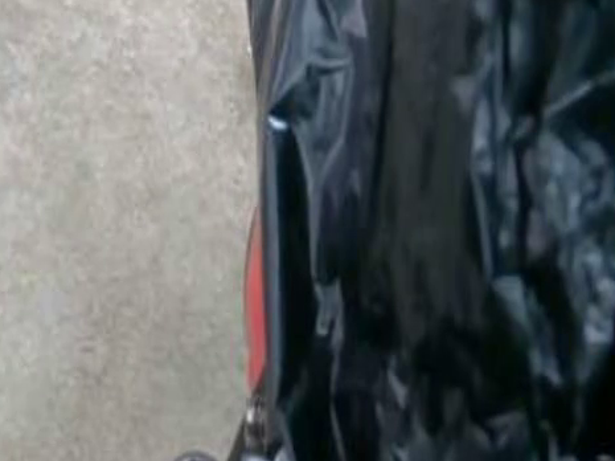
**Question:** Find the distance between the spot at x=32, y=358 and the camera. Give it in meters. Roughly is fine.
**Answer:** Approx. 0.42m.

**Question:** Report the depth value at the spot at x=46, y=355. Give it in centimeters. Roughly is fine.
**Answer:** Approx. 42cm.

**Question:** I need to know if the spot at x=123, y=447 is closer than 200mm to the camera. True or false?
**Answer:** False.

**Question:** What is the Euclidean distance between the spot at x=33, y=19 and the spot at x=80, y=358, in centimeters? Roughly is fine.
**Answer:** Approx. 24cm.

